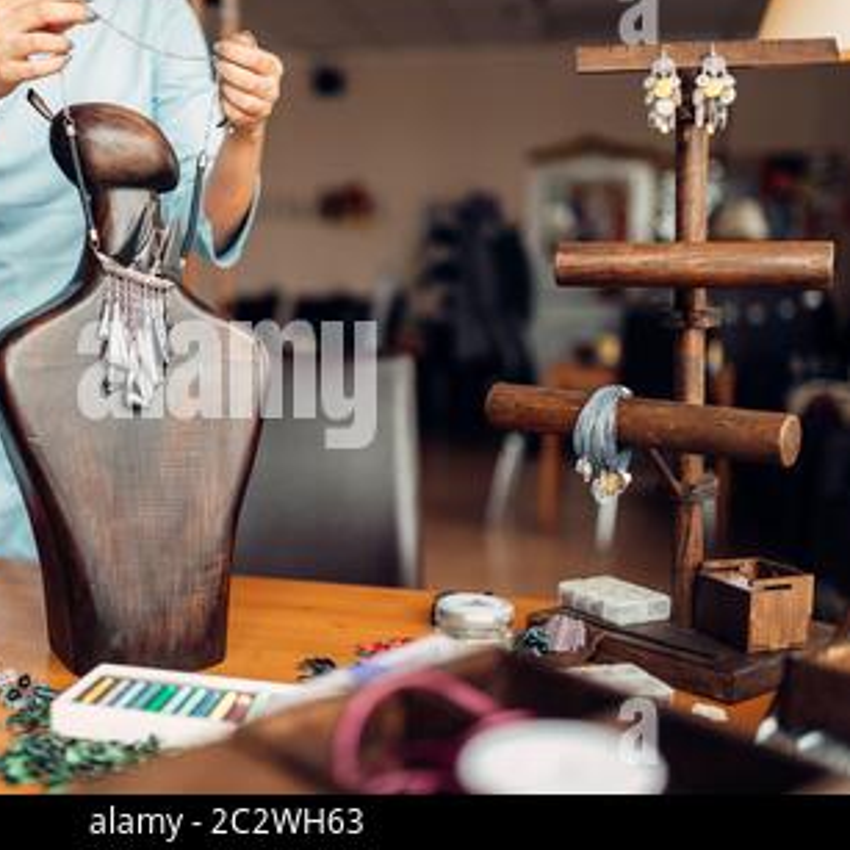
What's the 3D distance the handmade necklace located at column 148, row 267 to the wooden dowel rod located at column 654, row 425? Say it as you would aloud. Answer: Thirty-eight centimetres
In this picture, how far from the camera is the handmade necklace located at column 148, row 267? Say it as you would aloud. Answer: One hundred thirty-eight centimetres
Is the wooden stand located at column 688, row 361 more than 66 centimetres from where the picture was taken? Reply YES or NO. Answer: YES
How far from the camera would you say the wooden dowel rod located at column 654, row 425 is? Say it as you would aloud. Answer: One hundred thirty-six centimetres
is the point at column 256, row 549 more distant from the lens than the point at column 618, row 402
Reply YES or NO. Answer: YES
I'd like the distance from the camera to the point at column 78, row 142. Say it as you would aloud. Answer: One hundred thirty-seven centimetres
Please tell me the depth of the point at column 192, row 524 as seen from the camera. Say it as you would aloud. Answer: One hundred thirty-six centimetres
